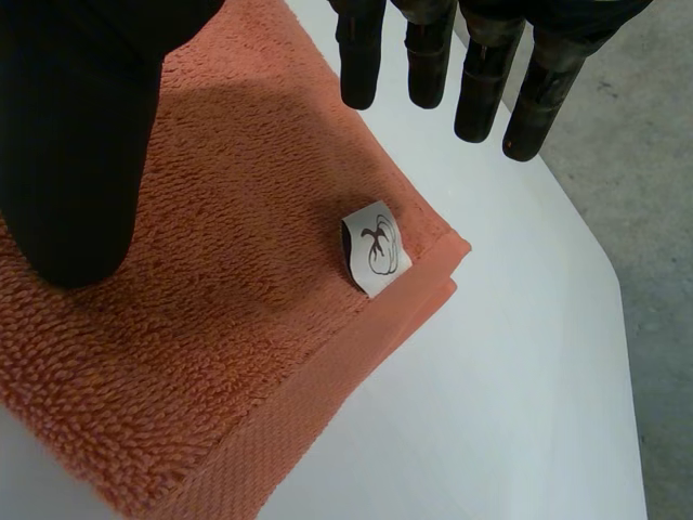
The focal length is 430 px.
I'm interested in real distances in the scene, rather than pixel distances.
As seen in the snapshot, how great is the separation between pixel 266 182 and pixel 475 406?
145 mm

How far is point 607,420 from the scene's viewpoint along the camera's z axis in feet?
1.090

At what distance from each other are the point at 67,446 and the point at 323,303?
8.3cm

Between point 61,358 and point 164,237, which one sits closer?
point 61,358

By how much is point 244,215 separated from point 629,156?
0.593m

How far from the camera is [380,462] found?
0.150 metres

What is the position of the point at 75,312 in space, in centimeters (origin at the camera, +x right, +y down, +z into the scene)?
(-6.0, 1.3, 9.5)

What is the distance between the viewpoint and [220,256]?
0.129 meters

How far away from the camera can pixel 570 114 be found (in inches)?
22.26

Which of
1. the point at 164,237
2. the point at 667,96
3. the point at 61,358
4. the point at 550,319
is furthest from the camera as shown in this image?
the point at 667,96

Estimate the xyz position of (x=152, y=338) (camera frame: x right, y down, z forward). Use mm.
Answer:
(-47, 20, 104)

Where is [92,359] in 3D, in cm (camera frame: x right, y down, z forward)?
(-5.5, 2.3, 9.3)

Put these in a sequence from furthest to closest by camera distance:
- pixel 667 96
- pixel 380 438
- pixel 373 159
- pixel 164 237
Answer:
1. pixel 667 96
2. pixel 373 159
3. pixel 380 438
4. pixel 164 237

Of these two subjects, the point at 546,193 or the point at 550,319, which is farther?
the point at 546,193

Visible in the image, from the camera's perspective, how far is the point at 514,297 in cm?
29.7

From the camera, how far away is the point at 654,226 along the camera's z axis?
577 mm

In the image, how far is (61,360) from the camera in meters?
0.089

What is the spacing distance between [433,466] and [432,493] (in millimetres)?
10

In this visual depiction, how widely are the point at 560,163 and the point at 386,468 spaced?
571mm

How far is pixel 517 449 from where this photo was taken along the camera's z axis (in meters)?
0.217

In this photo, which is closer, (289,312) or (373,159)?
(289,312)

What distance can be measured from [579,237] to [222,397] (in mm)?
547

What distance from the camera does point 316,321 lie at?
14.2cm
